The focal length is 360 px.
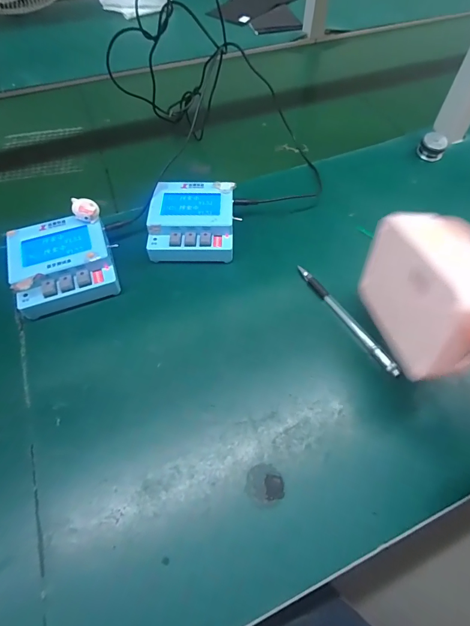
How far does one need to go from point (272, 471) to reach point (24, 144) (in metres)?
0.627

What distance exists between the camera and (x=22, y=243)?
40.4cm

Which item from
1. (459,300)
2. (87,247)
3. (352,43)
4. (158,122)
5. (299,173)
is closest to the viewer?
(459,300)

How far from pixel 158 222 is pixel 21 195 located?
11.62 inches

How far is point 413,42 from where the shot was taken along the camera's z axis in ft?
2.561

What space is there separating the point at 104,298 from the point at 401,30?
912 mm

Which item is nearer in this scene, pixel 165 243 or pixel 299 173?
pixel 165 243

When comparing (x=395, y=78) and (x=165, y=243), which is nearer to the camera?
(x=165, y=243)

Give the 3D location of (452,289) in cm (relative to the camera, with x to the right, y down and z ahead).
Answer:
(15.5, -1.9, 25.3)

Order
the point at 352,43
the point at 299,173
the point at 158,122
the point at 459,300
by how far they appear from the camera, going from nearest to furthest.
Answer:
the point at 459,300, the point at 299,173, the point at 158,122, the point at 352,43

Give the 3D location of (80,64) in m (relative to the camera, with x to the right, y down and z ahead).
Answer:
(-0.383, -0.621, 0.841)

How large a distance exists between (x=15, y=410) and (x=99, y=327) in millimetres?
107

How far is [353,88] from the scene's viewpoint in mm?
865

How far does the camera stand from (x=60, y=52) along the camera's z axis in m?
0.848

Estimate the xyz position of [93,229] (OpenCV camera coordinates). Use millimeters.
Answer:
(-163, -100, 411)

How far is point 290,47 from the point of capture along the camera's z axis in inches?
30.33

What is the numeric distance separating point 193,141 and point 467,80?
1.381 feet

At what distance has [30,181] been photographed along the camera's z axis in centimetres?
53.3

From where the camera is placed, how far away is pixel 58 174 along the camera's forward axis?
535 mm

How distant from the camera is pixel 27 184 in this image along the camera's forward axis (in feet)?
1.760

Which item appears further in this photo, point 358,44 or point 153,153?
point 358,44

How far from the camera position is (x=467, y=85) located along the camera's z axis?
0.485 meters

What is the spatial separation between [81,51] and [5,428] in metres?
0.903
